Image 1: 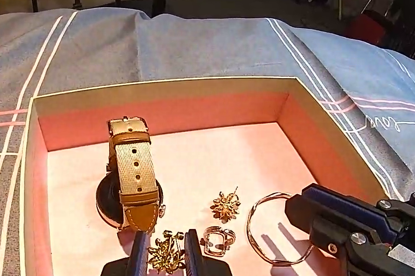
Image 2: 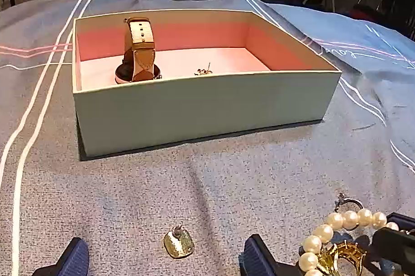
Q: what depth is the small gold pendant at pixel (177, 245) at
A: 130mm
